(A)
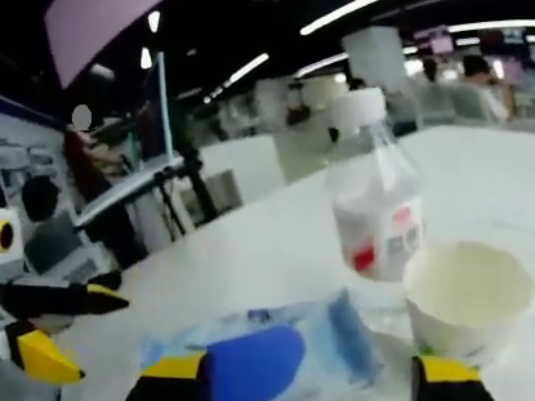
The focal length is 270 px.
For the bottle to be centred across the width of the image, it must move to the left.
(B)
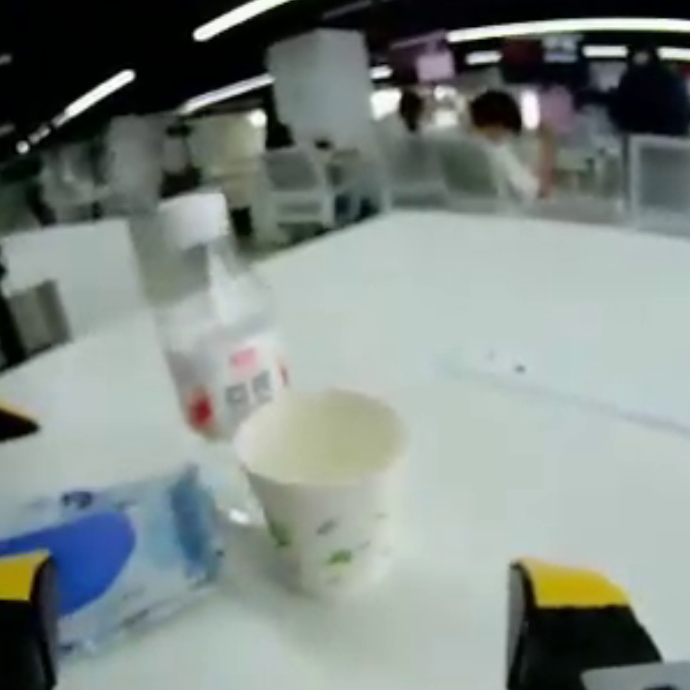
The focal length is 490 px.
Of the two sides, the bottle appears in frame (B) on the left.
